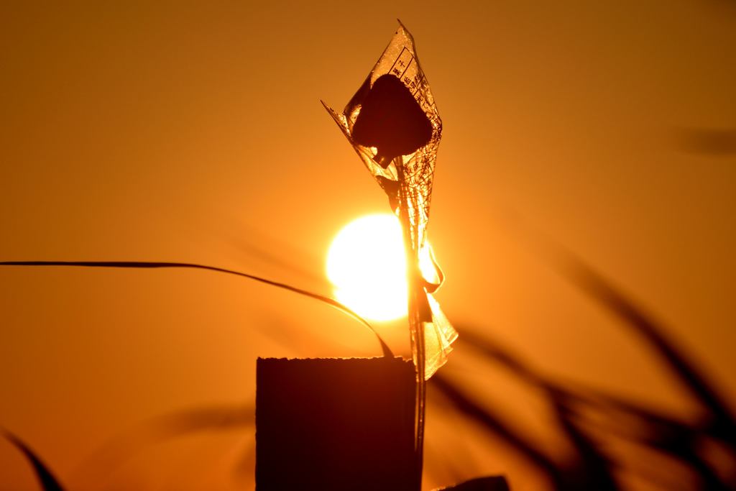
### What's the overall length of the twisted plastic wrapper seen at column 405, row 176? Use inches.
9.4 in

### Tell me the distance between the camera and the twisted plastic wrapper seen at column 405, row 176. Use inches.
23.1 in

